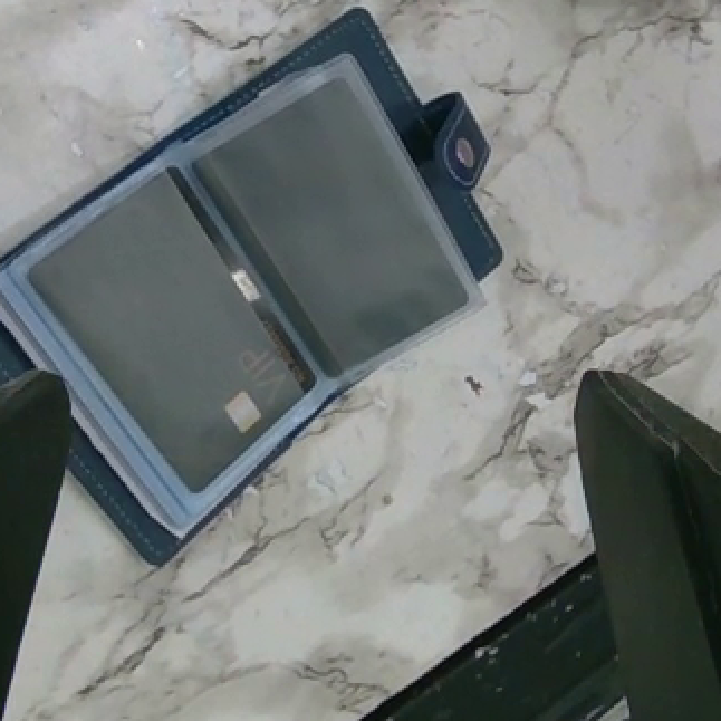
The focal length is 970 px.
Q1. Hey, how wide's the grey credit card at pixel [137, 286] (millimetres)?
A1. Looks like 47 millimetres.

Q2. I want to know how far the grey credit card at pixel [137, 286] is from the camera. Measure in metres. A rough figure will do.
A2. I'd say 0.28 metres.

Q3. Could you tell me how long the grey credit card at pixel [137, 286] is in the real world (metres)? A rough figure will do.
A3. That's around 0.08 metres.

